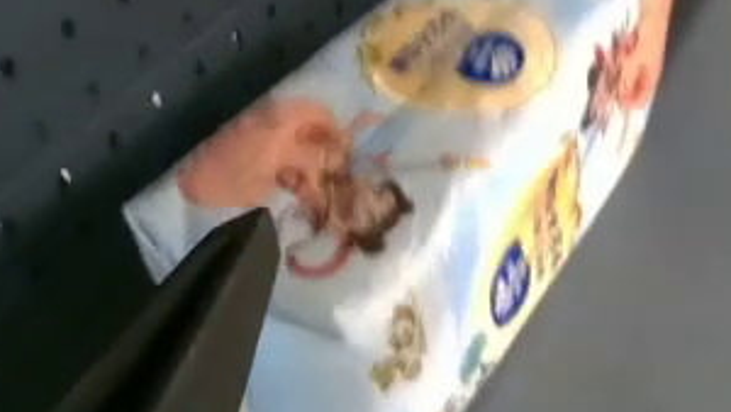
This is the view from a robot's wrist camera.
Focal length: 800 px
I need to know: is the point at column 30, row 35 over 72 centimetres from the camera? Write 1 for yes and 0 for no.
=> 0
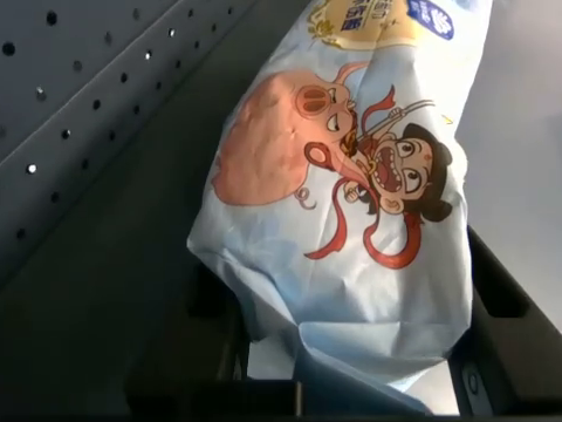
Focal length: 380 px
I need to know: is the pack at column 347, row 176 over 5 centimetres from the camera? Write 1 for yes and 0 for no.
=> 1
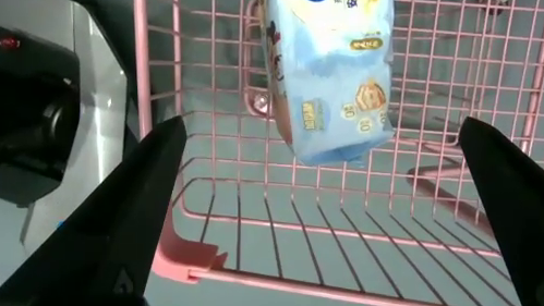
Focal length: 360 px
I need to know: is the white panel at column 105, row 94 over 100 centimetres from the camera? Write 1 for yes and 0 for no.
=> 0
